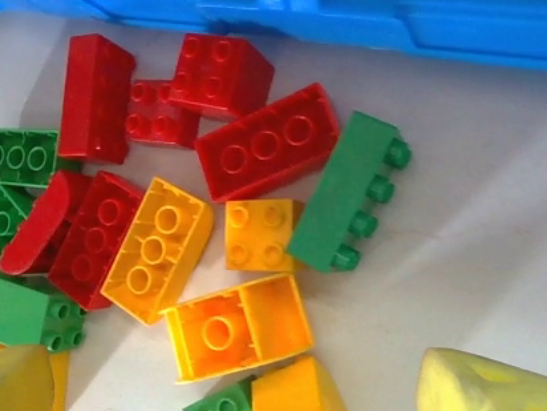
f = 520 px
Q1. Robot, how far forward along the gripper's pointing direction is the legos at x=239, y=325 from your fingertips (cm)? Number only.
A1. 9.3

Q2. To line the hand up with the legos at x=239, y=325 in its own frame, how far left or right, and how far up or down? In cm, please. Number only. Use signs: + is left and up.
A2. -0.2, -7.2

